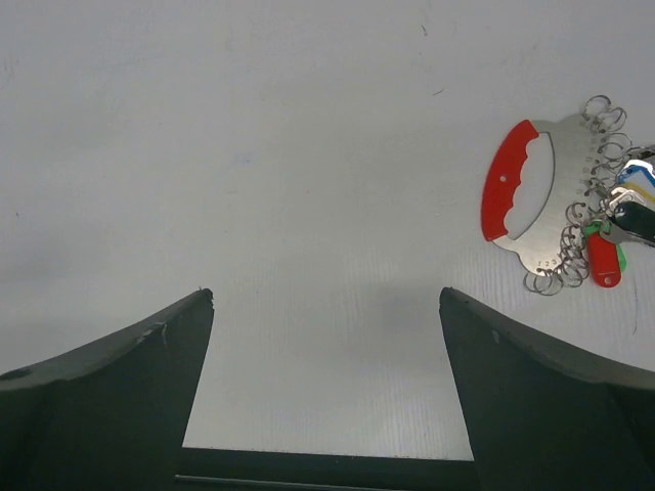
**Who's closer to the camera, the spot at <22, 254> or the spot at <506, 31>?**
the spot at <506, 31>

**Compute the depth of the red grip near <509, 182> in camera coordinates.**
about 36.0 centimetres

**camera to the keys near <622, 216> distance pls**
about 33.3 centimetres

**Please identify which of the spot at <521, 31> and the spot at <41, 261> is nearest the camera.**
the spot at <521, 31>

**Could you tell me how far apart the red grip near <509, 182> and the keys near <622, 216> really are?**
about 9.5 centimetres

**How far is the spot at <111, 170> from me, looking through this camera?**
about 47.0 centimetres

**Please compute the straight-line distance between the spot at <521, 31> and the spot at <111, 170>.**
about 46.3 centimetres

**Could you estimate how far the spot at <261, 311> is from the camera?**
about 40.7 centimetres

